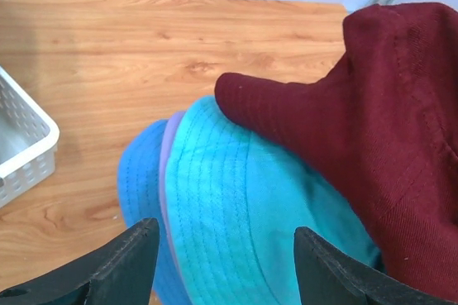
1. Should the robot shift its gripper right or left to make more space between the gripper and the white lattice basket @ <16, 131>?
Right
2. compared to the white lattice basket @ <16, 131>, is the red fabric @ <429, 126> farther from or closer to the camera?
Closer
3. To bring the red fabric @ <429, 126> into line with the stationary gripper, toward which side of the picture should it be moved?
Left
